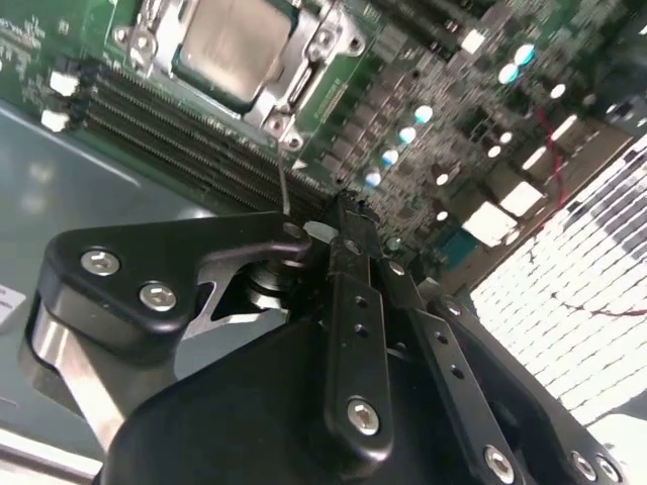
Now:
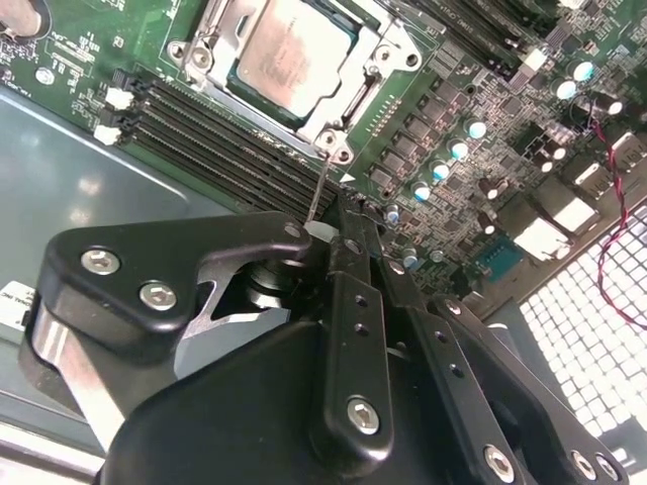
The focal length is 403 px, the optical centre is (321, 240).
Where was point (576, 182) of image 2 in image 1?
[524, 166]
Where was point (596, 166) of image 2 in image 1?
[543, 150]
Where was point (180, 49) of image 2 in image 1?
[125, 34]
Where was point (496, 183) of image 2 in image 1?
[448, 168]
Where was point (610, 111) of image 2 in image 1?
[551, 95]
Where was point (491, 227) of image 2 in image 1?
[444, 214]
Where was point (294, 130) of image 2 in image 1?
[242, 116]
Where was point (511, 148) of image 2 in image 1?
[460, 132]
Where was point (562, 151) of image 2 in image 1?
[508, 135]
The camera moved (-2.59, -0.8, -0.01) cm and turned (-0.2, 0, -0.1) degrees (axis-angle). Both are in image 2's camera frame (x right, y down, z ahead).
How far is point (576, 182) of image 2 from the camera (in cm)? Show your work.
In image 1: (524, 166)
Lens distortion: small
With the camera's turn undone = (524, 166) rotated by (0.2, 0, 0.1) degrees = (524, 165)
Parallax in x = 524 - 576 = -52 px
Pixels from centre = 524 - 321 = 203 px
Depth = (focal length × move right - pixels from centre × move ahead) / parallax = (403 × (-2.59) - 203 × (-0.01)) / (-52) = (-1043.77 - (-2.03)) / (-52) = -1041.74 / (-52) = 20.0 cm
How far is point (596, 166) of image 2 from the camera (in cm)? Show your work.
In image 1: (543, 150)
Lens distortion: small
With the camera's turn undone = (543, 150) rotated by (0.2, 0, 0.1) degrees = (543, 149)
Parallax in x = 543 - 596 = -53 px
Pixels from centre = 543 - 321 = 222 px
Depth = (focal length × move right - pixels from centre × move ahead) / parallax = (403 × (-2.59) - 222 × (-0.01)) / (-53) = (-1043.77 - (-2.22)) / (-53) = -1041.55 / (-53) = 19.7 cm
